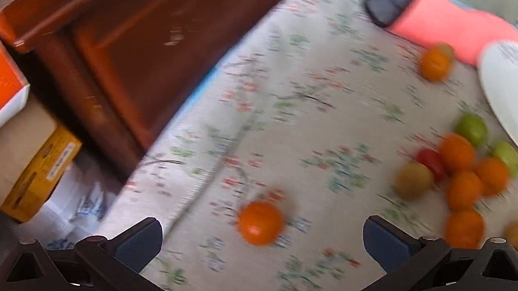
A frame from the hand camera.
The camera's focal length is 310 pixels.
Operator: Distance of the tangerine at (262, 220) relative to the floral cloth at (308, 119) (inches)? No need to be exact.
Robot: Straight line: 4 in.
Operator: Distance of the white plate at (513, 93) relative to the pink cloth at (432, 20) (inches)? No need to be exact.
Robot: Straight line: 5 in.
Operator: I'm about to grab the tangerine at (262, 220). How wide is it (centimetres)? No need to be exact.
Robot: The tangerine at (262, 220): about 3 cm.
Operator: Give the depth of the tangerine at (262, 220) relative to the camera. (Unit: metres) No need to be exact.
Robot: I'd estimate 0.19 m.
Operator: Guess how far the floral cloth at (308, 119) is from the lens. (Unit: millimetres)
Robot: The camera is 261 mm from the floral cloth at (308, 119).
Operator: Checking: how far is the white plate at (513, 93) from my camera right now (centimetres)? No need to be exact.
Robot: Depth: 25 cm.
